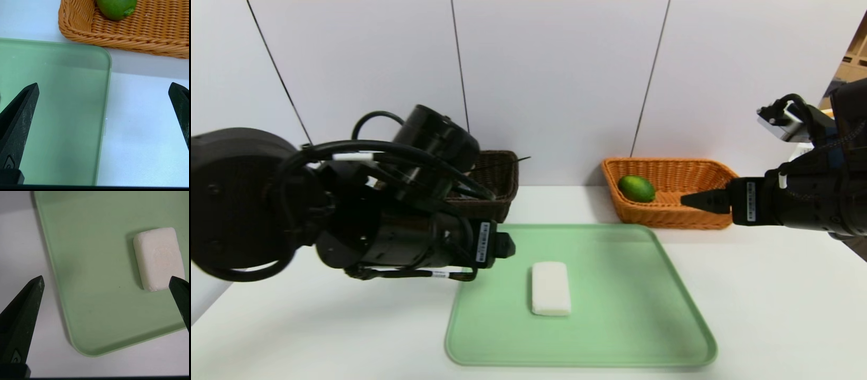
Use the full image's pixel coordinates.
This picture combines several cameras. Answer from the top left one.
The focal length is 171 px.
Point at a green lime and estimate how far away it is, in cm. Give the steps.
Location: (116, 8)
Edge pixels: (100, 10), (134, 10)
Size in pixels = 134 - 100 = 34 px
Real size ~ 5.8 cm
Distance from the camera = focal length * real size / size in pixels = 171 * 5.8 / 34 = 29.2 cm
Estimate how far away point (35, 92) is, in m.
0.111
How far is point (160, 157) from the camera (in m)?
0.271
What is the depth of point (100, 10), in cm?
30.3
